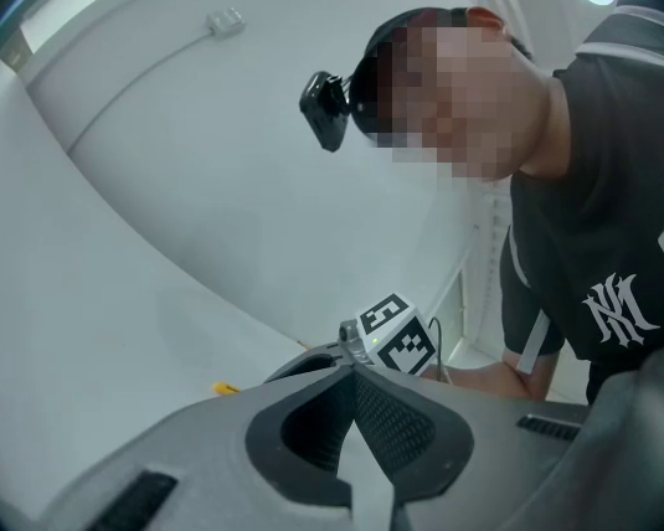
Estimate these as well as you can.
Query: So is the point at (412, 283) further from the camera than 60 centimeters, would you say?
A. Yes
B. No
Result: A
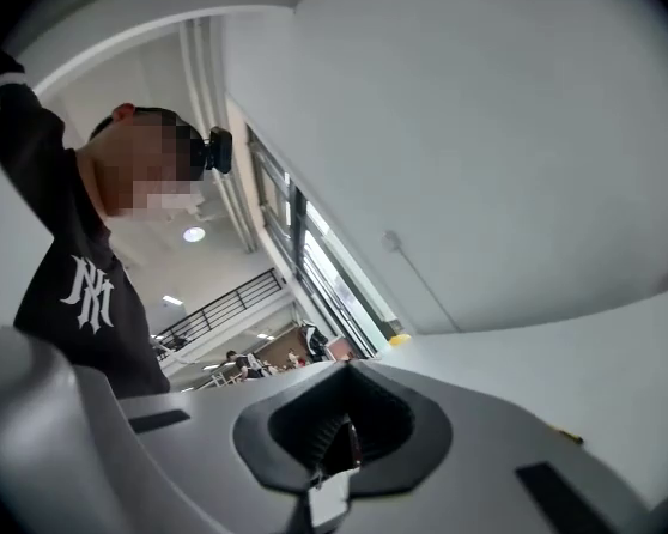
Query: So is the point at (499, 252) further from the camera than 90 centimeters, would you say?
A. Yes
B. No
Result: B
